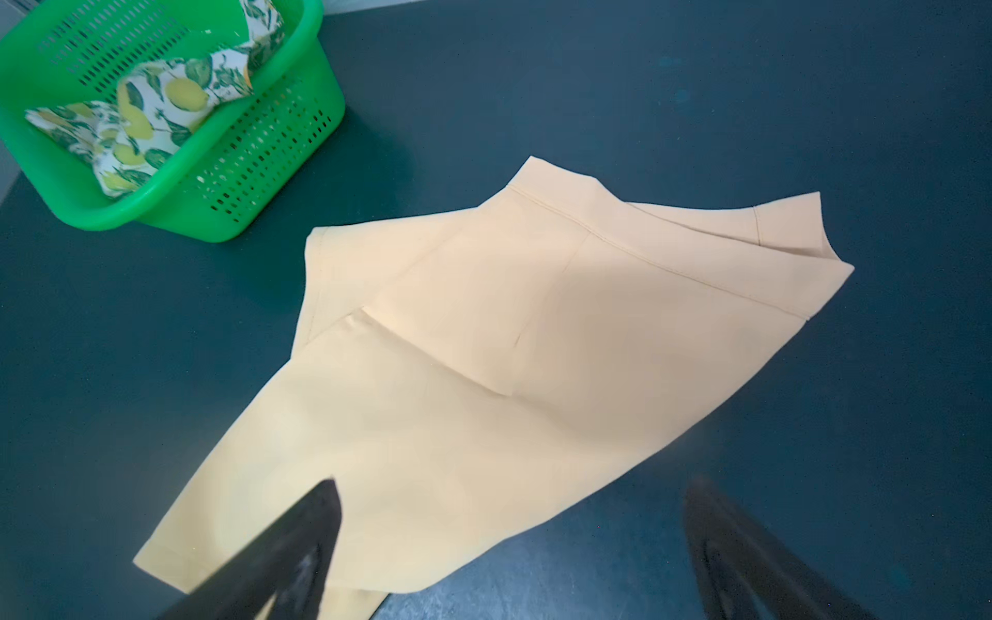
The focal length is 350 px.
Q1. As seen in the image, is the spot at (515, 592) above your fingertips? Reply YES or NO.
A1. NO.

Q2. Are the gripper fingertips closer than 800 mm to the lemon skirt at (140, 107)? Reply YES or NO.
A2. YES.

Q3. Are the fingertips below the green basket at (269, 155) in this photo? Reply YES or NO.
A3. YES.

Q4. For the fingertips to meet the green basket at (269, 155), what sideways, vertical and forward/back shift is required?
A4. 220 mm left, 54 mm up, 289 mm forward.

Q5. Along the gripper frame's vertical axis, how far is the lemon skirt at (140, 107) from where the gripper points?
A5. 91 mm up.

